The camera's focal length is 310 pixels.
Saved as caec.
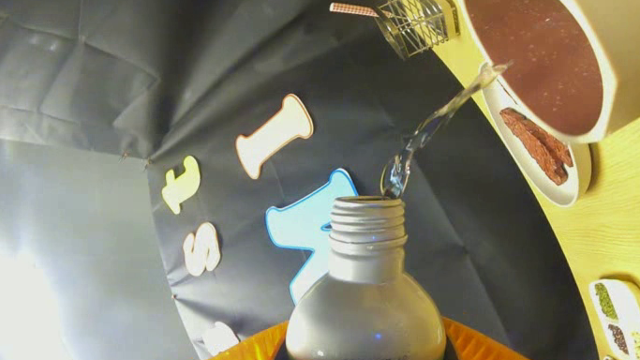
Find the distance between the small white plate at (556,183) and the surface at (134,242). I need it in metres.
1.521

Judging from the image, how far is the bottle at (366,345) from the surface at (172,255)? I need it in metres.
1.196

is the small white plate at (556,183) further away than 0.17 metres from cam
yep

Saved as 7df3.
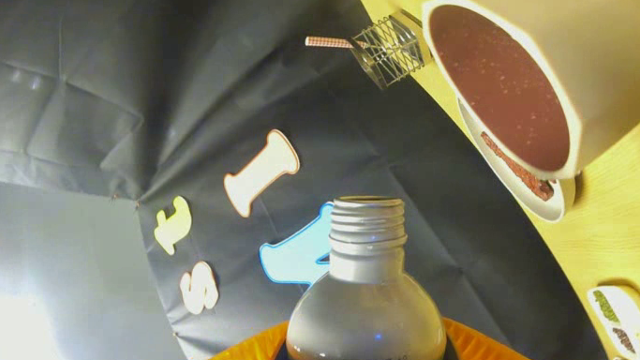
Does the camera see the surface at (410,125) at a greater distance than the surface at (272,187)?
nope

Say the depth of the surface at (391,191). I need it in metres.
0.619

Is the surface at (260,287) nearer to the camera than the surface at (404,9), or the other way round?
surface at (404,9)

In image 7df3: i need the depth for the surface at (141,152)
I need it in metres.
1.085

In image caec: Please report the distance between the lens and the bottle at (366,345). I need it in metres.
0.085

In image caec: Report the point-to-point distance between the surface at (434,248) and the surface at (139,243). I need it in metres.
1.301

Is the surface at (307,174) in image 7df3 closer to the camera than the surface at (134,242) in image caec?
yep

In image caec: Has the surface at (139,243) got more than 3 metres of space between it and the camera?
nope

